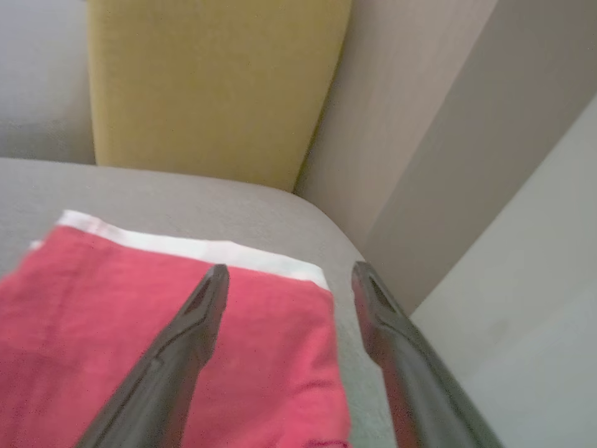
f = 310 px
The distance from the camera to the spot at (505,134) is 36.4 cm.
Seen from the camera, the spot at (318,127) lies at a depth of 50.6 cm.
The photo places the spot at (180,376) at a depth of 6.6 cm.
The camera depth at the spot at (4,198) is 22.9 cm.
